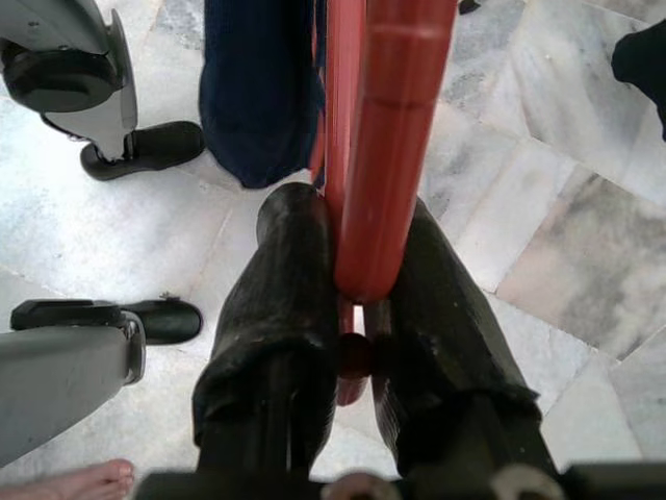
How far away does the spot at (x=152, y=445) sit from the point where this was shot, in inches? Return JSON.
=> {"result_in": 25.0}
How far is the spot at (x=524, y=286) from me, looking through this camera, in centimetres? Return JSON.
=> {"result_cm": 76.1}
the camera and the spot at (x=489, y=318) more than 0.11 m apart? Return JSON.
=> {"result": false}
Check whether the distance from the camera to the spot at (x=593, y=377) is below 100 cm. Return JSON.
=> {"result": true}
